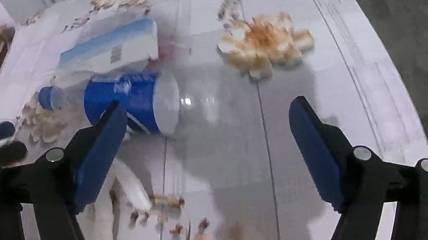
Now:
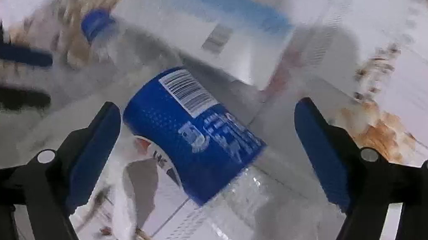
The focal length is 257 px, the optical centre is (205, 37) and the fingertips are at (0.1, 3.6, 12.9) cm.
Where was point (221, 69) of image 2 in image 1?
[126, 64]
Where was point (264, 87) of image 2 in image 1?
[156, 57]
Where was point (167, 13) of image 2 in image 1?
[83, 65]
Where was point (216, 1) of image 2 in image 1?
[106, 40]
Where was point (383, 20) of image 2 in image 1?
out of view
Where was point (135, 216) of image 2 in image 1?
[143, 188]
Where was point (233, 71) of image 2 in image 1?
[133, 60]
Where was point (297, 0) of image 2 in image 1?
[158, 11]
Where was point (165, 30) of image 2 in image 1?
[87, 72]
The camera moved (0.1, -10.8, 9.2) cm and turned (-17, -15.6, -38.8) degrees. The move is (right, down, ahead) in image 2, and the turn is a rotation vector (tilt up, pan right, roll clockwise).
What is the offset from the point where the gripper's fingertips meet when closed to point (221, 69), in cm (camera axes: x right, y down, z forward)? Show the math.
Match in image 1: (126, 64)
Lens distortion: small
Corrected for the turn = (126, 64) rotated by (17, 15.6, 38.8) degrees = (218, -40)
Parallax in y = -40 - 69 = -109 px
Pixels from centre = -40 - 37 = -77 px
Depth = (focal length · move down - pixels from centre · move ahead) / parallax = (257 · (-10.8) - (-77) · 9.2) / (-109) = (-2775.6 - (-708.4)) / (-109) = -2067.2 / (-109) = 19.0 cm
Right of the camera = (x - centre x) · depth / focal length = (221 - 205) · 19.0 / 257 = 1.2 cm
Down from the camera = (y - centre y) · depth / focal length = (69 - 37) · 19.0 / 257 = 2.4 cm
From the fingertips = (right, down, depth) - fingertips = (1.2, 2.4, 19.0) - (0.1, 3.6, 12.9) = (1.1, -1.2, 6.1) cm
Is that point where the fingertips would close? no
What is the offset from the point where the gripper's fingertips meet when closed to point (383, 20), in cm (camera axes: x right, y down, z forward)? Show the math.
Match in image 1: out of view, so can't triangulate
Depth by eye ≈ 24.9 cm
Right of the camera ≈ 21.0 cm
Down from the camera ≈ -2.1 cm
From the fingertips = (right, down, depth) - fingertips = (21.0, -2.1, 24.9) - (0.1, 3.6, 12.9) = (20.9, -5.7, 12.0) cm
Is that point where the fingertips would close? no
